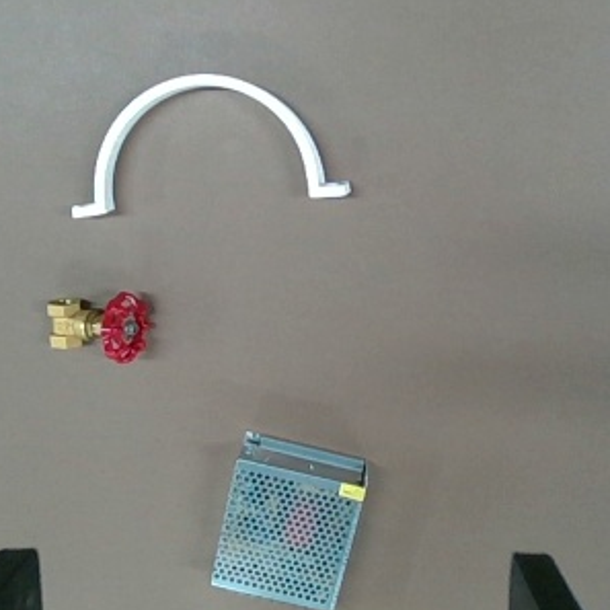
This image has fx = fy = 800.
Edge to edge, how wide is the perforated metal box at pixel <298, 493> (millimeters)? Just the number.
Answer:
98
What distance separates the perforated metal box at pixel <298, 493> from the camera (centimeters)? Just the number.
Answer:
59.4
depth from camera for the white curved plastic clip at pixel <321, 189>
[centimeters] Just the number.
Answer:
55.2
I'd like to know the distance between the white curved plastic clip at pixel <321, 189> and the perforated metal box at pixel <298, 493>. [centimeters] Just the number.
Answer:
22.6
